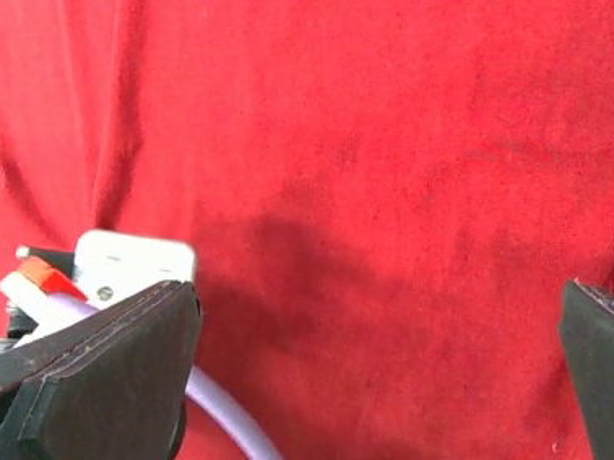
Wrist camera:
- So is the fabric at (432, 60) left of the fingers, or right of them?
= right
- How far must I push the gripper forward so the fingertips line up with the fabric? (Unit: centimetres) Leave out the unit.
= 11.0
